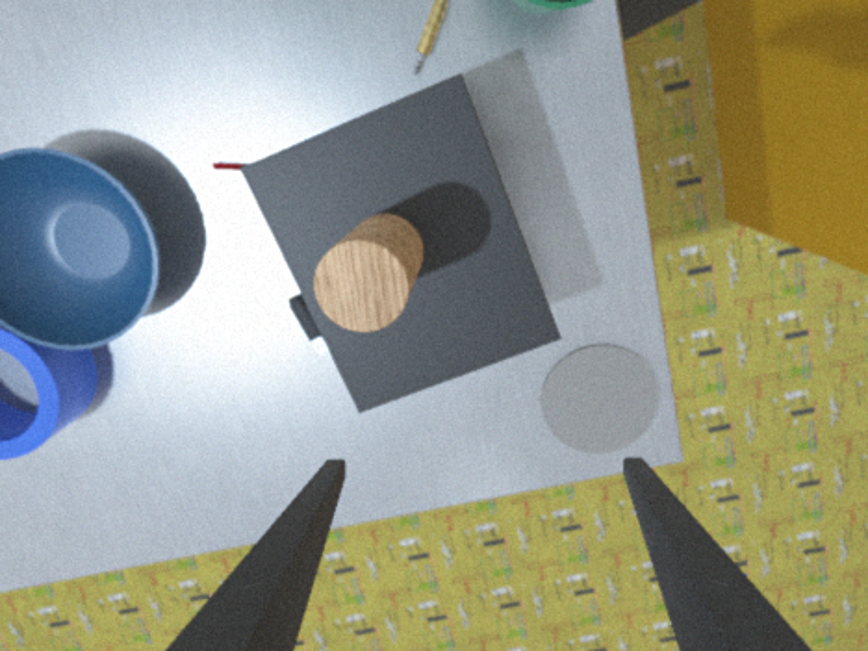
**Which is in closer range of the fingertips, the box at (453, 221) or the coaster at (599, 397)?**
box

**Which of these is nearer to the robot's fingertips: the roll of tape at (56, 390) or the plug at (431, 28)?**
plug

**How far in front of the tool tip does the cylinder at (370, 273) sit along the tool axis, ignoring sideways offset in mm? Just the number.**
137

**In the wrist view, how should the gripper be shifted to sit in line with the cylinder at (370, 273) in mm?**
52 to the left / 19 up

**Still short of the plug at (306, 321) after the jaws advance 500 mm straight ahead? Yes or no?**
no

**in the cam frame, jaws up or down toward pixel (229, 141)**
up

**I need to line up with the plug at (306, 321). How far sideways in mm?**
127 to the left

